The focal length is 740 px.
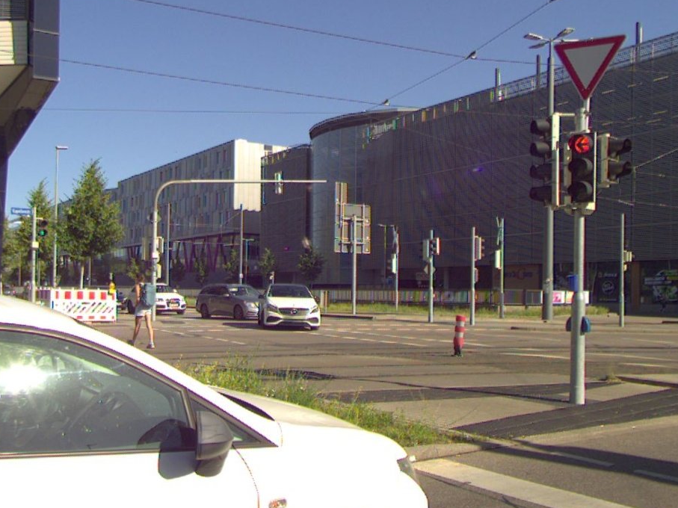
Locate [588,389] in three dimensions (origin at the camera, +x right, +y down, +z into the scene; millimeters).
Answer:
(3207, 1724, 10272)

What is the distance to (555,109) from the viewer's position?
980cm

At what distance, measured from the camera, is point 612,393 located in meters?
9.90

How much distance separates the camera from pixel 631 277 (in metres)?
72.1

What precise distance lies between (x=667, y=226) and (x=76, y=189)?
176 ft

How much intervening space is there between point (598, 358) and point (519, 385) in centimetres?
490

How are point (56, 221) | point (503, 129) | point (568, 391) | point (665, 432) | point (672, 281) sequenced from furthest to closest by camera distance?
point (503, 129)
point (672, 281)
point (56, 221)
point (568, 391)
point (665, 432)

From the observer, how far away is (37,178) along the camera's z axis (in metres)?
42.8

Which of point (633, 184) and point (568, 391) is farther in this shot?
point (633, 184)

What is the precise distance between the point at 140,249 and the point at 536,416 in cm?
2136

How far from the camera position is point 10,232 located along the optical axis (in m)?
41.7

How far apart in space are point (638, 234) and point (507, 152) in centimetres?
1697

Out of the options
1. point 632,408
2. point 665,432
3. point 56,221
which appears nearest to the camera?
point 665,432

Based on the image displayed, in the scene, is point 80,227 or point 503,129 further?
point 503,129

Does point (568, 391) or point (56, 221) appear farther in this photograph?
point (56, 221)

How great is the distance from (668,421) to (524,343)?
33.4ft

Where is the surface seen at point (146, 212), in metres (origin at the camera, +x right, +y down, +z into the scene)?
(-7.32, -1.51, 27.19)

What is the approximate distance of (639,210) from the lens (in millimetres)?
71199

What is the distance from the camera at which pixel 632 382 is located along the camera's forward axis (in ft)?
36.3

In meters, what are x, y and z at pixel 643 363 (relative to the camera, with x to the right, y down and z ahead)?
(5.24, 1.87, 13.89)

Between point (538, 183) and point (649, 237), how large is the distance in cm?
6536

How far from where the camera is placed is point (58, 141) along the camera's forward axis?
3872 cm

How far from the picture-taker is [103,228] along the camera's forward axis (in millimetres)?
34186
